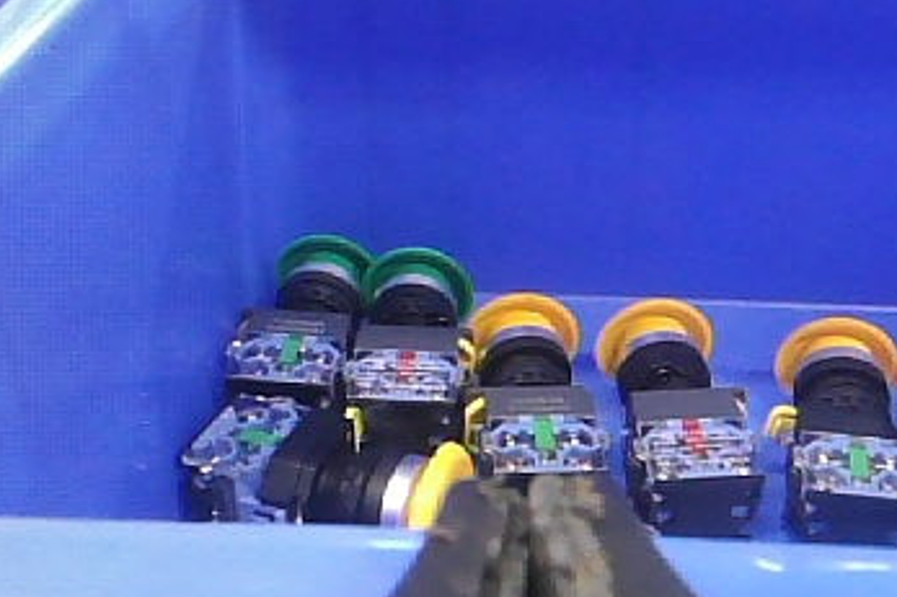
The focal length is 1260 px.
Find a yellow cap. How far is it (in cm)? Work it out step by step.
Location: (657, 316)
Endpoints: (597, 343), (709, 323)
Span in the image = √((709 - 597)² + (343 - 323)²) = 114 px
Real span ≈ 3.7 cm
Distance from the camera = focal length × real span / span in the image = 1260 × 3.7 / 114 = 40.9 cm
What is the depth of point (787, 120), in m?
0.438
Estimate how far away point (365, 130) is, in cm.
44.5
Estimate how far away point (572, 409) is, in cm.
37.6
